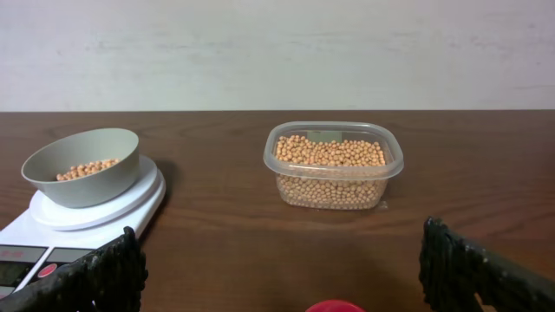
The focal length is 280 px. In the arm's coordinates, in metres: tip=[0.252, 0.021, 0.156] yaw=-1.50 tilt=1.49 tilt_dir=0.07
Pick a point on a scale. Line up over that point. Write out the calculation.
Scale: at (55, 233)
Spot straight below the gripper: below the picture
Offset right in the picture: about -0.243 m
Offset up in the picture: about 0.153 m
Picture right, in the arm's axes = (cos(yaw), sin(yaw)) = (cos(-1.50), sin(-1.50)) = (0.071, -0.997)
Picture up, in the arm's axes = (-sin(yaw), cos(yaw)) = (0.997, 0.071)
Move = offset right * picture right + offset up * picture up = -0.243 * (0.071, -0.997) + 0.153 * (0.997, 0.071) = (0.135, 0.253) m
Target = tip + move = (0.252, 0.021) + (0.135, 0.253) = (0.387, 0.274) m
Distance to move = sqrt(0.135^2 + 0.253^2) = 0.287 m
Lined up before moving (within 0.02 m)? 0.287 >= 0.02, so no
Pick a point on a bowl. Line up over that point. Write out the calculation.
Bowl: at (110, 143)
Spot straight below the gripper: below the picture
Offset right in the picture: about -0.224 m
Offset up in the picture: about 0.264 m
Picture right, in the arm's axes = (cos(yaw), sin(yaw)) = (cos(-1.50), sin(-1.50)) = (0.071, -0.997)
Picture up, in the arm's axes = (-sin(yaw), cos(yaw)) = (0.997, 0.071)
Move = offset right * picture right + offset up * picture up = -0.224 * (0.071, -0.997) + 0.264 * (0.997, 0.071) = (0.247, 0.242) m
Target = tip + move = (0.252, 0.021) + (0.247, 0.242) = (0.499, 0.263) m
Distance to move = sqrt(0.247^2 + 0.242^2) = 0.346 m
Lined up before moving (within 0.02 m)? 0.346 >= 0.02, so no
